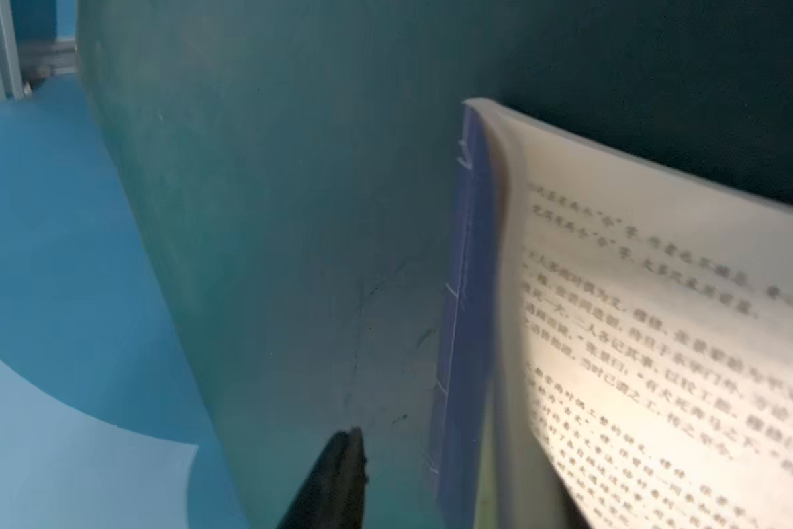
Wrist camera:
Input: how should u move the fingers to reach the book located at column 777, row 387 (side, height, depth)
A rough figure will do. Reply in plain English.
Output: In gripper coordinates, the offset from the fingertips to the book located at column 777, row 387 is 8 centimeters to the right, 1 centimeter up and 2 centimeters forward.
